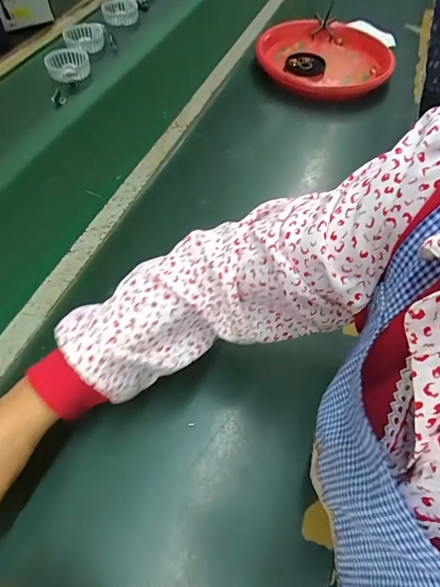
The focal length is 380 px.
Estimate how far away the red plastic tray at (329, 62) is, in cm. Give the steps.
Edge pixels: (254, 46), (394, 69)
Physical size ≈ 31.3 cm
Apparent size = √((394 − 254)² + (69 − 46)²) = 142 px
Depth = focal length × physical size ÷ apparent size = 380 × 31.3 ÷ 142 = 83.8 cm
